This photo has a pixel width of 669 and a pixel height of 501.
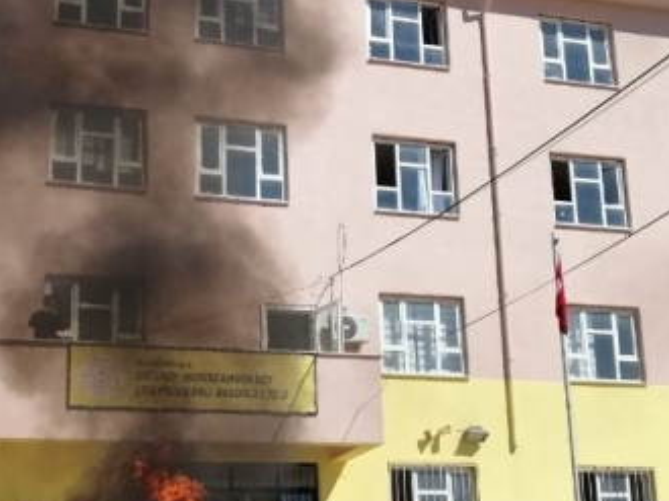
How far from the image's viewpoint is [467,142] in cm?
2251

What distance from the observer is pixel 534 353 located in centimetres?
2146

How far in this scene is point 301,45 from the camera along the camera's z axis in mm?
11517

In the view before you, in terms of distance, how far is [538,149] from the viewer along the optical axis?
74.0 ft

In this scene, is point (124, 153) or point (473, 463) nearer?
point (124, 153)

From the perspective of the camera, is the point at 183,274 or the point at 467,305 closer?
the point at 183,274

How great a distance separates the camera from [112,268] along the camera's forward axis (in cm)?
1077

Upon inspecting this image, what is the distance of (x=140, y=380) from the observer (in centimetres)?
1377

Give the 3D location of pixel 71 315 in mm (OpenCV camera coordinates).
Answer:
(-2740, 681, 12111)

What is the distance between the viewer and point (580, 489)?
68.5 ft

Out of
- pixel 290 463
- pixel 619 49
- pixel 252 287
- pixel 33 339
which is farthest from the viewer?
pixel 619 49

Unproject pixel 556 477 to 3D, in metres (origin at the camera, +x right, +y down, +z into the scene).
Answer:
(4.03, 4.12, 20.86)

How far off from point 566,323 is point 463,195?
310 centimetres

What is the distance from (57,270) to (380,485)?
9.62m

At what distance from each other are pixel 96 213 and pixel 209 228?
111cm

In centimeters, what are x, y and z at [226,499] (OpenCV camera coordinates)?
(-163, 375, 1723)

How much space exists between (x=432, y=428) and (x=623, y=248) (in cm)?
554

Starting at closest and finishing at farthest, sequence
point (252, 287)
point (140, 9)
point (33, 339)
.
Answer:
point (140, 9) → point (252, 287) → point (33, 339)

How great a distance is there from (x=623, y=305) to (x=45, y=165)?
14222 mm

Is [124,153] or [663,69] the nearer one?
[124,153]

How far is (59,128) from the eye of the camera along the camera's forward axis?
34.7 ft

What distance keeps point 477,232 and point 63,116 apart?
41.3ft

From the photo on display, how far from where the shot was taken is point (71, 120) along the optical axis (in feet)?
33.5
